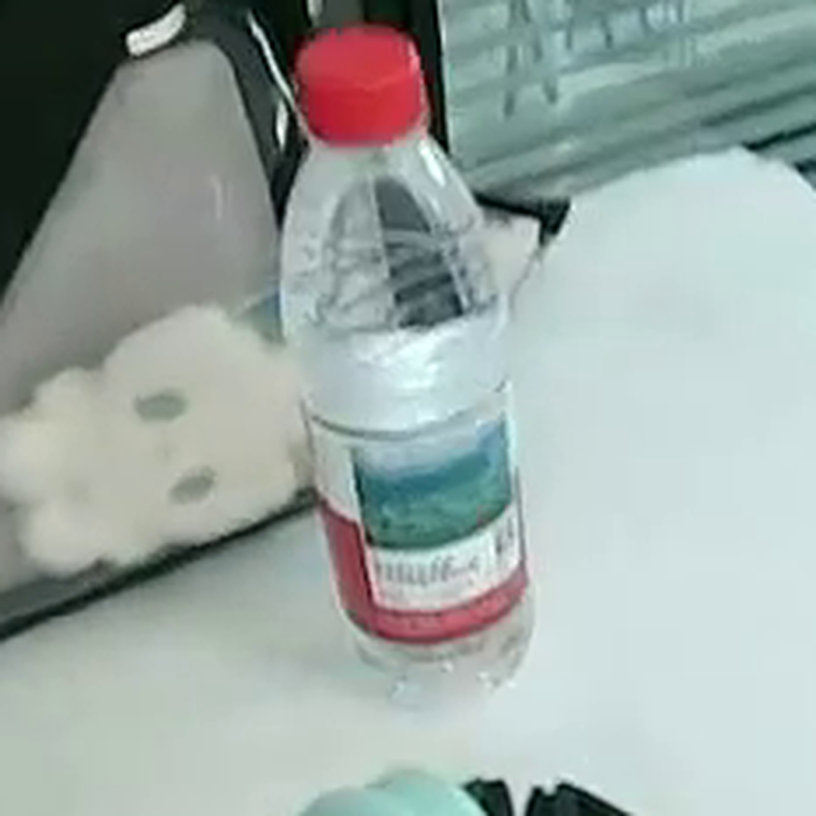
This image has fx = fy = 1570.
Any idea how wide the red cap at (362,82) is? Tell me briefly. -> Somewhere near 3.2 cm.
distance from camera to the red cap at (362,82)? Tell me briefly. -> Looks like 38.7 cm.
